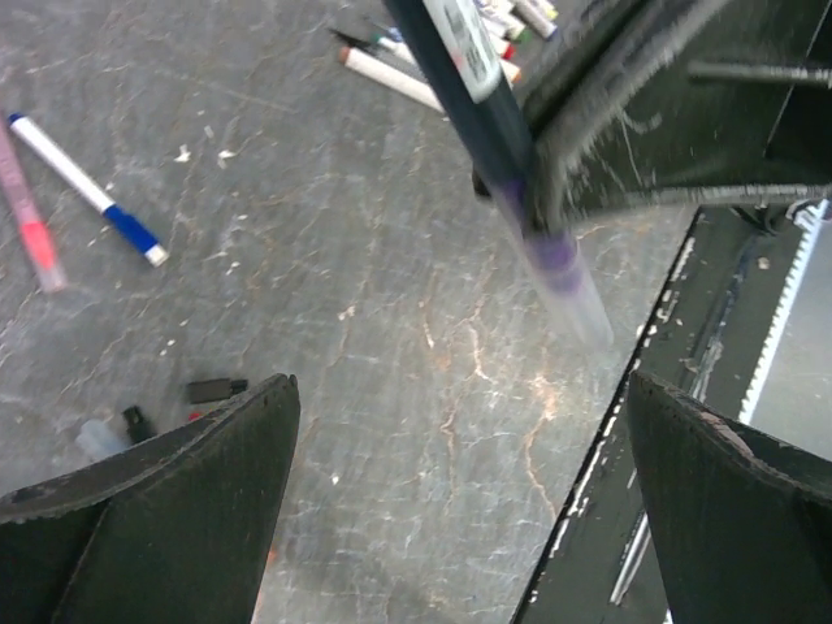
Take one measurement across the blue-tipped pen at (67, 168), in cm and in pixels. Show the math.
Real size ≈ 11.4 cm
Endpoints: (11, 114), (163, 260)
Apparent size = √((163 - 11)² + (260 - 114)²) = 211 px
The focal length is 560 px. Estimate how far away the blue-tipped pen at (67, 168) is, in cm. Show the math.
Distance = focal length · real size / apparent size = 560 · 11.4 / 211 = 30.3 cm
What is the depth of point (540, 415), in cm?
42.1
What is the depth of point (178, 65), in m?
0.357
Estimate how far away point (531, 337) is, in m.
0.425
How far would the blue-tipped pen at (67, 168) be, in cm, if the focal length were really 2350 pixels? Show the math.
Distance = focal length · real size / apparent size = 2350 · 11.4 / 211 = 127.0 cm
